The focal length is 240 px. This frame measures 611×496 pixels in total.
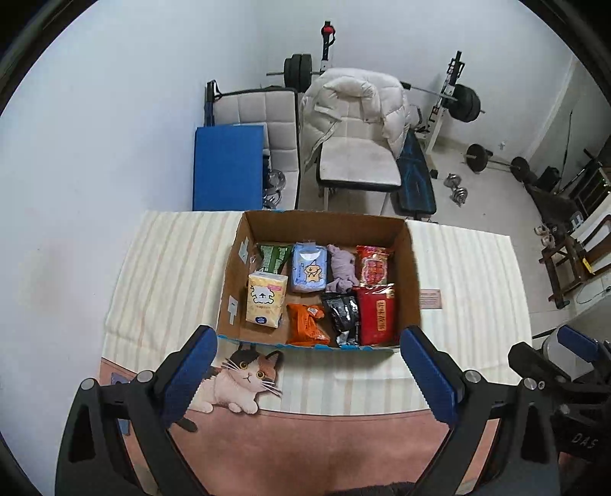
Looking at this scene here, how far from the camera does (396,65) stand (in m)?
1.25

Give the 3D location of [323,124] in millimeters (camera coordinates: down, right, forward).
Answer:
(-732, 74, 1137)

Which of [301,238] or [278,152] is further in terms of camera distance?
[278,152]

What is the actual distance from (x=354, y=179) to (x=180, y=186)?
0.78 metres

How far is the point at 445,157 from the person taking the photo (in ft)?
5.75

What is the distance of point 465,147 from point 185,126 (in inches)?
93.60

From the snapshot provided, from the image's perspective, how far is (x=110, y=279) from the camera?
1.490 ft

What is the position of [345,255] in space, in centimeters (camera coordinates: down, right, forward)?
(-0.1, 7.5, 48.9)

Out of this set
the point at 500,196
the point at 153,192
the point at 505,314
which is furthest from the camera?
the point at 500,196

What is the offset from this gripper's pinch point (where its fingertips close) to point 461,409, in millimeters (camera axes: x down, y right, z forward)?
(18, 52, -76)

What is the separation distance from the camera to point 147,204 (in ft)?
1.96

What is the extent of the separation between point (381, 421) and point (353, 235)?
39.6 cm

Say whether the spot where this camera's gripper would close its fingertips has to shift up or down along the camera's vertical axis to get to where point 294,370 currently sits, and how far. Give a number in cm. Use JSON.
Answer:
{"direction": "down", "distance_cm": 18.6}

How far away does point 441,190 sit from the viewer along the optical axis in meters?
1.54

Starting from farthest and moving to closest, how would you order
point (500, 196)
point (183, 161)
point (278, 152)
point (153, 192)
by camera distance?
point (500, 196), point (278, 152), point (183, 161), point (153, 192)

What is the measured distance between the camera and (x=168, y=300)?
46.8 centimetres

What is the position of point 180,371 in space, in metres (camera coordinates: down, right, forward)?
(0.047, -0.053, 0.076)

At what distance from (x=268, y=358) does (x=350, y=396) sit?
0.18m

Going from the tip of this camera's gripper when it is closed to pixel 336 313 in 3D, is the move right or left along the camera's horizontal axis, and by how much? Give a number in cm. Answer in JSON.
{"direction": "right", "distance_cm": 5.1}

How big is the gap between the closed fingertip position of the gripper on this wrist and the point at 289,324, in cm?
33.0

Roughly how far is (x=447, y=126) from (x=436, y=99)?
1.133 feet

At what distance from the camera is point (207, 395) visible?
37.0 cm

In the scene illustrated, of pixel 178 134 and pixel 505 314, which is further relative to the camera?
pixel 178 134

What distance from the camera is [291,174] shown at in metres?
1.08

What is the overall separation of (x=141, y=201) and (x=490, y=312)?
40.79 inches

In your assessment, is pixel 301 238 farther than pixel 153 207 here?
No

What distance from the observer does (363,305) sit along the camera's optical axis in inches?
17.14
